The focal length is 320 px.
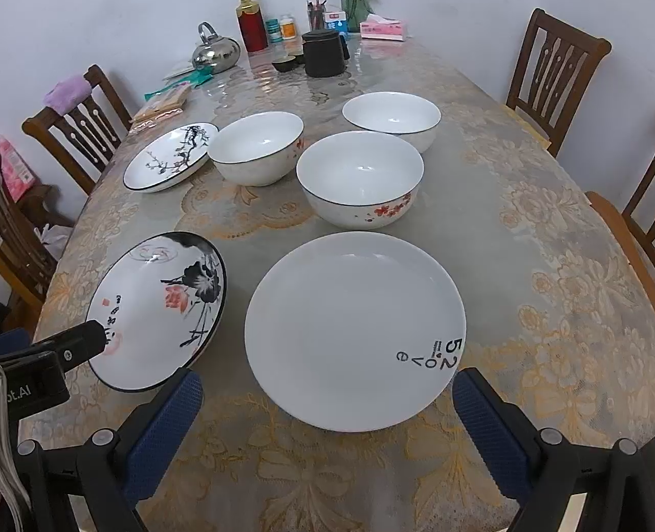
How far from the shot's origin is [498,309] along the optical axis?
0.855 feet

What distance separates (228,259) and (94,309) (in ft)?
0.563

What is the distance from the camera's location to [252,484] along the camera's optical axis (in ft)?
0.649

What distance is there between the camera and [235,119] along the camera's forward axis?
54.0 cm

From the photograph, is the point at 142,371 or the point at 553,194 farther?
the point at 553,194

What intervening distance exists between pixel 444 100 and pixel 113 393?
67.5cm

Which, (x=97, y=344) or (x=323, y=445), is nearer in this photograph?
(x=97, y=344)

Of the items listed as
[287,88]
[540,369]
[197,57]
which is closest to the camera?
[540,369]

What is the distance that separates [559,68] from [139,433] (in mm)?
1359

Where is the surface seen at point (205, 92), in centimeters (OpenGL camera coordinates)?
(-30.9, 44.7, -67.8)

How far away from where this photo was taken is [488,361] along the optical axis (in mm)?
234

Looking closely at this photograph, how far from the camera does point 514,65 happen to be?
1.049 m

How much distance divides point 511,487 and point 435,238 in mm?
278

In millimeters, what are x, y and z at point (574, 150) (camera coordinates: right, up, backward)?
(904, 441, -836)

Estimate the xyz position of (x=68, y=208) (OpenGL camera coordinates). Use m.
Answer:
(-1.517, 0.362, -1.371)

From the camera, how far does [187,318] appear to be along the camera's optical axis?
0.930 ft

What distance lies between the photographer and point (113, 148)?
941 mm

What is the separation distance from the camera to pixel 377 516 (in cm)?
17.5

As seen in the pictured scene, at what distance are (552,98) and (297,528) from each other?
1347 mm

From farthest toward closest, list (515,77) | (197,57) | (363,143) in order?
(515,77) → (197,57) → (363,143)

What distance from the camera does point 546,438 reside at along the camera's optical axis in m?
0.062

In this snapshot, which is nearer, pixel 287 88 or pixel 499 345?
pixel 499 345

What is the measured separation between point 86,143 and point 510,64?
5.802 feet
